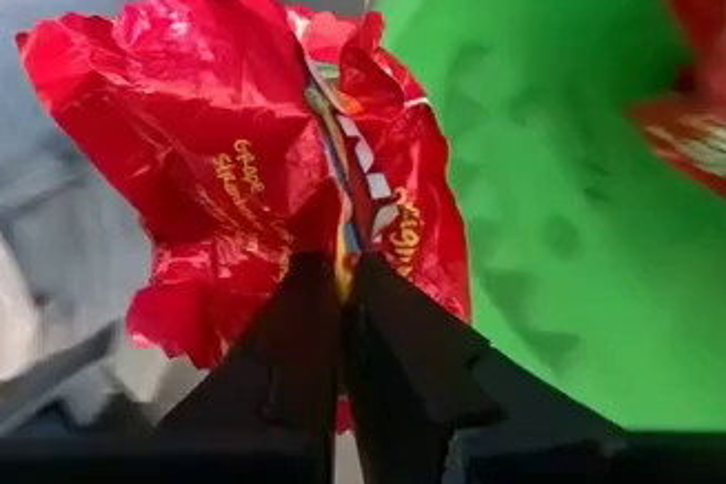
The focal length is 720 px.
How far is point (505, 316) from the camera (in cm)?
21.4
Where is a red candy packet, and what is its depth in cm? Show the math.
Location: (269, 152)
Edges: (123, 194), (436, 127)
Span in the image = √((436 − 123)² + (194 − 127)²) = 320 px
Actual span ≈ 5.2 cm
Distance from the camera = focal length × actual span / span in the image = 720 × 5.2 / 320 = 11.7 cm
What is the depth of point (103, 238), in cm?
64.7
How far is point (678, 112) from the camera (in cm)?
20.6
